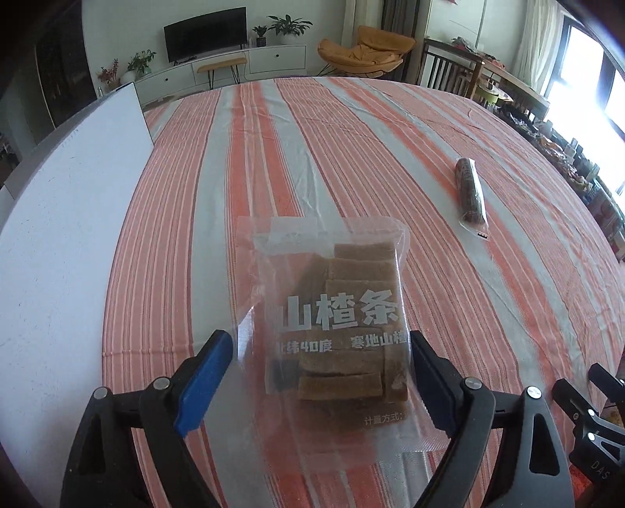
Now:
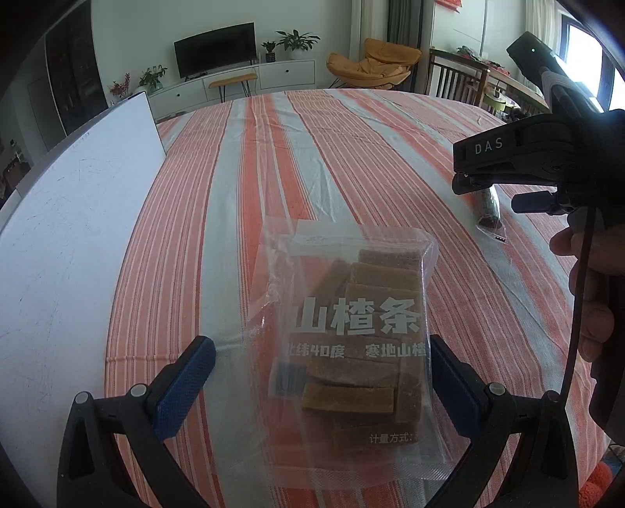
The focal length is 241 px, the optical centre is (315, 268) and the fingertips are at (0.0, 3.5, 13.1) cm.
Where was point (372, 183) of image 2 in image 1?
[358, 176]
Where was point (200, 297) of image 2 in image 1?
[191, 291]
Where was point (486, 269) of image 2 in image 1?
[467, 264]
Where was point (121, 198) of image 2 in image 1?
[111, 193]
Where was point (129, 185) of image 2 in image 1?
[118, 179]
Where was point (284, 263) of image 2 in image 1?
[263, 263]
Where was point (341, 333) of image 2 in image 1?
[327, 328]
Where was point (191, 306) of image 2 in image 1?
[183, 300]
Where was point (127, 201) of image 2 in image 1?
[116, 195]
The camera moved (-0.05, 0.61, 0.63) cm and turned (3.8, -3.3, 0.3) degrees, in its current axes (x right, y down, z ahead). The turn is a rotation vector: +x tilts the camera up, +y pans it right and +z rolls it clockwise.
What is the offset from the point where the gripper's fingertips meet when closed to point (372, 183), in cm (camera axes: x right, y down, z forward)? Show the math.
Same point in image 1: (358, 176)
Lens distortion: small
Without the rotation = (358, 176) rotated by (-3.8, 3.3, -0.3) degrees = (371, 193)
Shift in y = 193 - 183 = 10 px
Pixels from centre = 193 - 268 = -75 px
Depth = (focal length · move down - pixels from centre · move ahead) / shift = (241 · 0.61 - (-75) · 0.63) / 10 = (147.01 - (-47.25)) / 10 = 194.26 / 10 = 19.4 cm
Right of the camera ≈ 4.9 cm
Down from the camera ≈ -7.3 cm
From the fingertips = (right, down, depth) - fingertips = (4.9, -7.3, 19.4) - (0.0, 3.5, 13.1) = (4.9, -10.8, 6.3) cm
Is that point where the fingertips would close? no
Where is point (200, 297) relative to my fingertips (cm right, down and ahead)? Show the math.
Same point in image 1: (191, 291)
Lens distortion: large, but it mostly cancels out here
Without the rotation = (191, 291) rotated by (-3.8, 3.3, -0.3) degrees = (207, 307)
Shift in y = 307 - 297 = 10 px
Pixels from centre = 307 - 268 = 39 px
Depth = (focal length · move down - pixels from centre · move ahead) / shift = (241 · 0.61 - 39 · 0.63) / 10 = (147.01 - 24.57) / 10 = 122.44 / 10 = 12.2 cm
Right of the camera ≈ -6.4 cm
Down from the camera ≈ 1.6 cm
From the fingertips = (right, down, depth) - fingertips = (-6.4, 1.6, 12.2) - (0.0, 3.5, 13.1) = (-6.4, -1.9, -0.9) cm
Is that point where the fingertips would close? no
